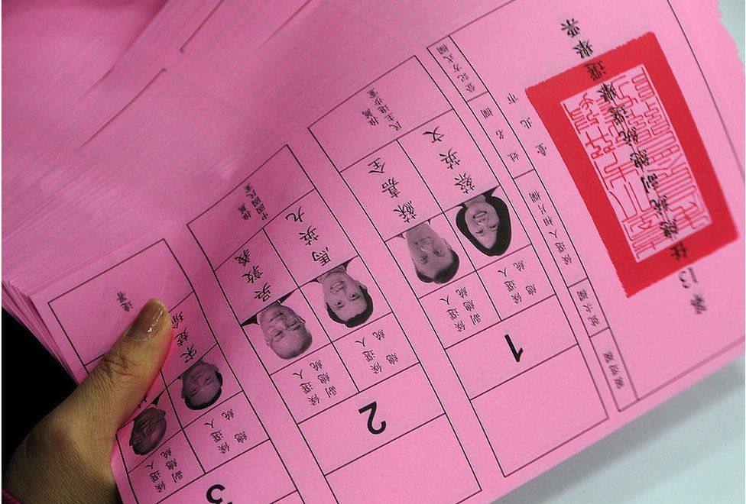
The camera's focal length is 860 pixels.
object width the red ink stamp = 0.051 metres.
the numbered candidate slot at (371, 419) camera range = 0.321 metres.
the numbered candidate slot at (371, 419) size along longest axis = 0.050 metres.
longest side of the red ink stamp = 0.089 metres.
